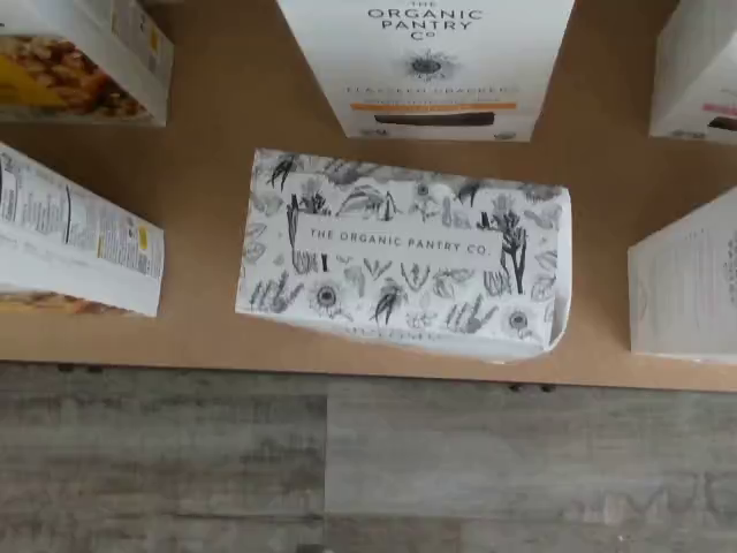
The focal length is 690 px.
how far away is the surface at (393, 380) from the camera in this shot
0.51 meters

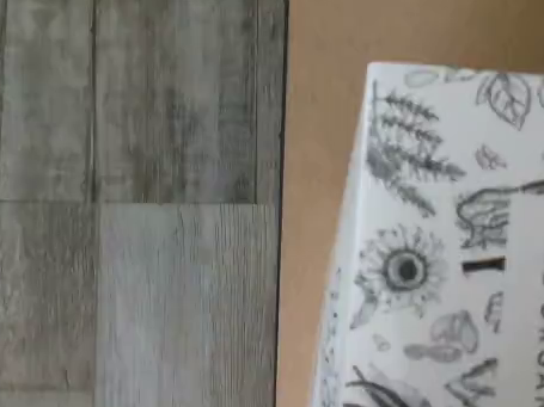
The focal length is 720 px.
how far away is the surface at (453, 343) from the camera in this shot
0.11 meters

